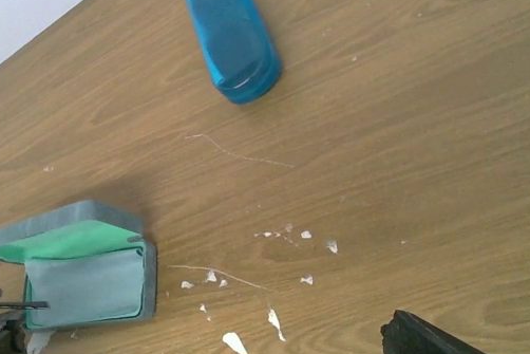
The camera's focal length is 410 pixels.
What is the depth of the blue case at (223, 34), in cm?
33.5
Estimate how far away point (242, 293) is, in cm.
30.1
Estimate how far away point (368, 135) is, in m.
0.287
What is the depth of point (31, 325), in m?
0.403
